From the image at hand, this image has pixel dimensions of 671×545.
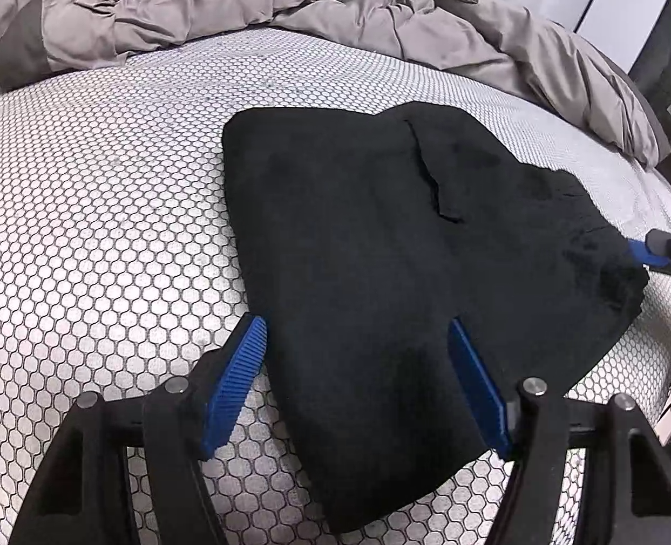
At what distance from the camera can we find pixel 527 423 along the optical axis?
64mm

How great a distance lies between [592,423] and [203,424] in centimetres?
9.4

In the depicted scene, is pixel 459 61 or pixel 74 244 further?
pixel 459 61

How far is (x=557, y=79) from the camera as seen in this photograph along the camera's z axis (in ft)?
1.625

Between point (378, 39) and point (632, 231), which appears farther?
point (378, 39)

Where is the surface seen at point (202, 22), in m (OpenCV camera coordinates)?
(-0.229, -0.396, 0.394)

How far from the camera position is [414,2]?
0.483 meters

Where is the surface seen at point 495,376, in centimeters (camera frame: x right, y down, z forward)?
(4.2, 2.9, 7.9)

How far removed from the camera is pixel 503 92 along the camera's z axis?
0.540m

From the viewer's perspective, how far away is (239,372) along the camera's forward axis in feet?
0.307

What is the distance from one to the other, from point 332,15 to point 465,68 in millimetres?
275

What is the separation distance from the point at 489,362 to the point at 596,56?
2.848 feet

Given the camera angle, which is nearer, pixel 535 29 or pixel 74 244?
pixel 74 244

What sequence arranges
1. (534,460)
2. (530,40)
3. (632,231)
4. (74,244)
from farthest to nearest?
(530,40)
(632,231)
(74,244)
(534,460)

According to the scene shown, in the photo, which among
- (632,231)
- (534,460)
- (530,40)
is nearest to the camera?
(534,460)

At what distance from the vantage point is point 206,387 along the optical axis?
77mm

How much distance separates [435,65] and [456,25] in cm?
12.1

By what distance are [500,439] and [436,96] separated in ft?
1.567

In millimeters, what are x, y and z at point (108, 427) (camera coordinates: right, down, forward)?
(-56, 40, 62)

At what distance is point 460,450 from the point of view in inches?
4.48

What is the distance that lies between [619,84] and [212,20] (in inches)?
35.62

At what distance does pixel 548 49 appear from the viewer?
0.467 meters

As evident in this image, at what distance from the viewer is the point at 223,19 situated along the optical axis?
16.17 inches
